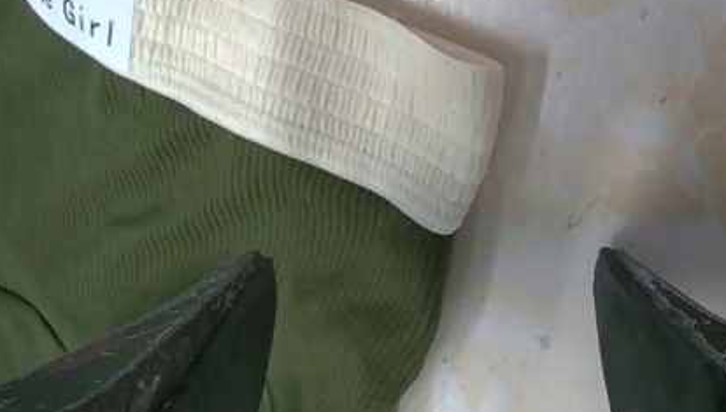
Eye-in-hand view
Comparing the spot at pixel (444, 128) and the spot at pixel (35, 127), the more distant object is the spot at pixel (35, 127).
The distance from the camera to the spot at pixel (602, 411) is one hundred fifty-nine millimetres.
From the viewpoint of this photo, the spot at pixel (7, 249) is two hundred sixty-one millimetres away.
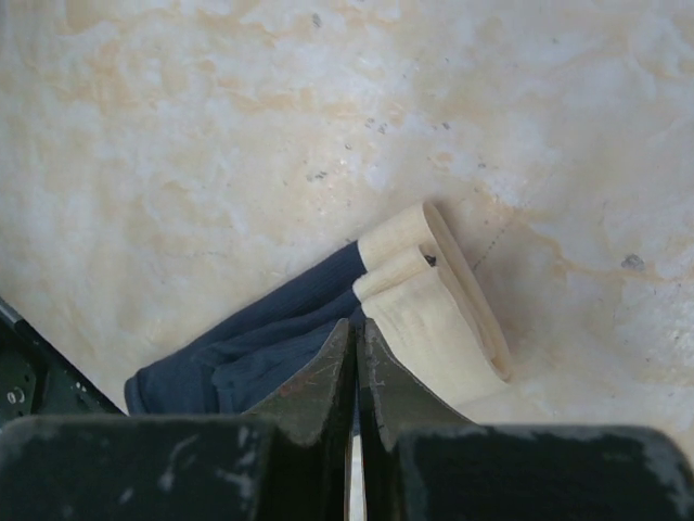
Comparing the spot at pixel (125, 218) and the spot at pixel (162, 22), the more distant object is the spot at pixel (125, 218).
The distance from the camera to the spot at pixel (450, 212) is one hundred ninety-eight millimetres.
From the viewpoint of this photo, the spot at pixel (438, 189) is one hundred ninety-eight millimetres away.
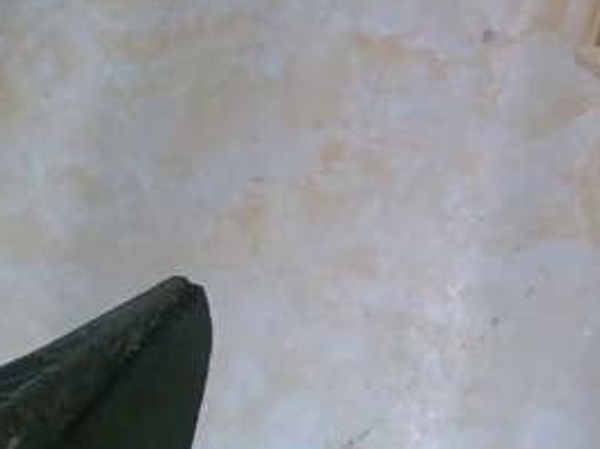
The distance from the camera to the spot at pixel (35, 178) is five hundred thirty-six millimetres.
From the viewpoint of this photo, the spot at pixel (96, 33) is five hundred twenty millimetres away.
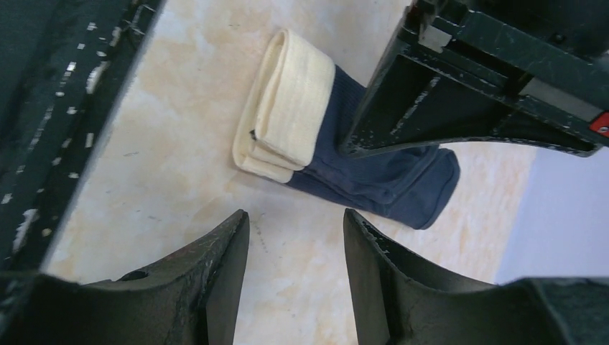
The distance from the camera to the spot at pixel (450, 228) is four hundred one millimetres.
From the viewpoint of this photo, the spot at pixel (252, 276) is one hundred ninety-six millimetres away.
